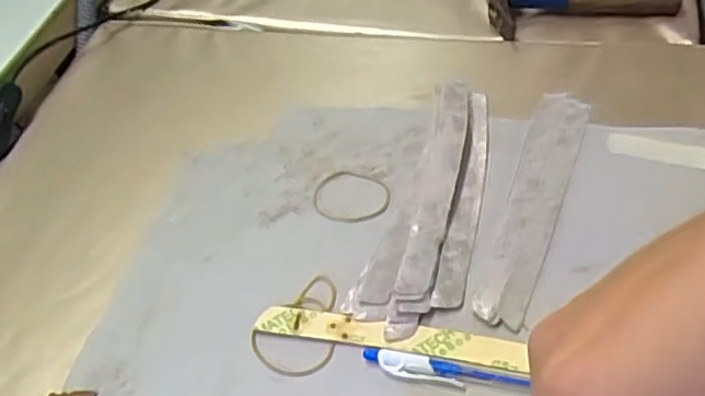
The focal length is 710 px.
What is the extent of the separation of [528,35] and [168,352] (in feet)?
1.244

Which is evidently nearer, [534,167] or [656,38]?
[534,167]

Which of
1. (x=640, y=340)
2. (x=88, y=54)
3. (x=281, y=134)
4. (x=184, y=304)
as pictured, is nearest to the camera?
(x=640, y=340)

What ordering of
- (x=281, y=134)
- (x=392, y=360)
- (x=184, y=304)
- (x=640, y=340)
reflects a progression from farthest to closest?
(x=281, y=134)
(x=184, y=304)
(x=392, y=360)
(x=640, y=340)

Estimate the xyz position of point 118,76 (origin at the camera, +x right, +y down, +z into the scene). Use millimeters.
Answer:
(-194, -101, 587)

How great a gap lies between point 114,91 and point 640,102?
410 millimetres

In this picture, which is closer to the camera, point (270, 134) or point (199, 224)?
point (199, 224)

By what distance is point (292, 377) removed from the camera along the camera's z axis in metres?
0.396

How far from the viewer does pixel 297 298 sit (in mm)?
428

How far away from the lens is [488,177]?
0.476 metres

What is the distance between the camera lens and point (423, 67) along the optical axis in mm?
571

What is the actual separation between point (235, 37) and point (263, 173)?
0.569 feet

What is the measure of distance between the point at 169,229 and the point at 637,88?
13.86 inches

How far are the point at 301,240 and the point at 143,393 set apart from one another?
133 millimetres

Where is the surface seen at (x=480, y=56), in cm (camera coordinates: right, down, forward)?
(10.5, -11.6, 57.9)

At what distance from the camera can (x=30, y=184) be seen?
0.521 metres

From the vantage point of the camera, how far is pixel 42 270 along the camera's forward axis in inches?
18.52

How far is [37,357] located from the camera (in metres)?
0.419

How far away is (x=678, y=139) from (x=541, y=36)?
0.152 metres

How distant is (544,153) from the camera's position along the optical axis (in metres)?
0.482

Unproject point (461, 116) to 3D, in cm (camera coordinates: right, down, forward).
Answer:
(7.7, -5.8, 50.1)

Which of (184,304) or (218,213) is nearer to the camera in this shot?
(184,304)

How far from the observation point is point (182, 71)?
1.918 ft
